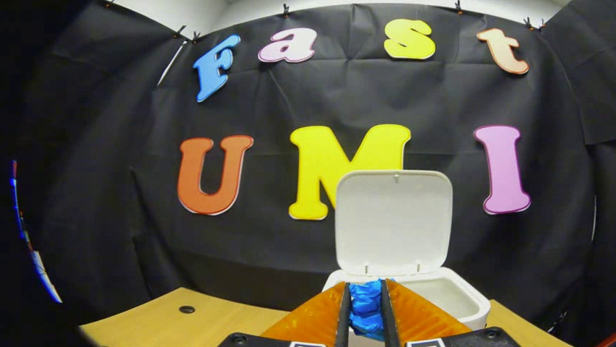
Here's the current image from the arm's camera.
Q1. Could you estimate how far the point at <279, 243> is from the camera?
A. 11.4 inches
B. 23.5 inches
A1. B.

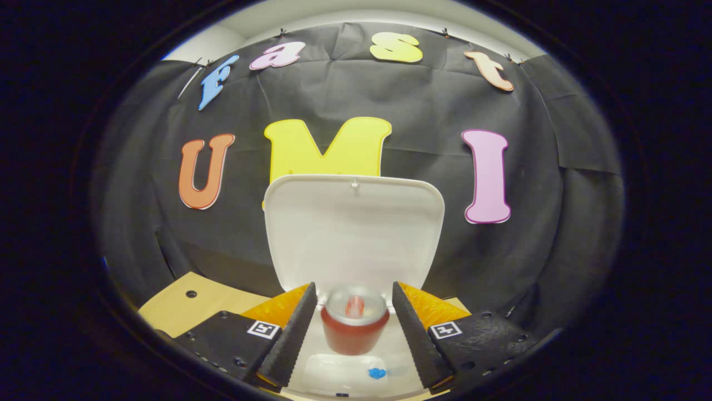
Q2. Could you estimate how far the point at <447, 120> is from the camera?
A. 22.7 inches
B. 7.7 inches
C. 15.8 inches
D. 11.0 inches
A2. C.

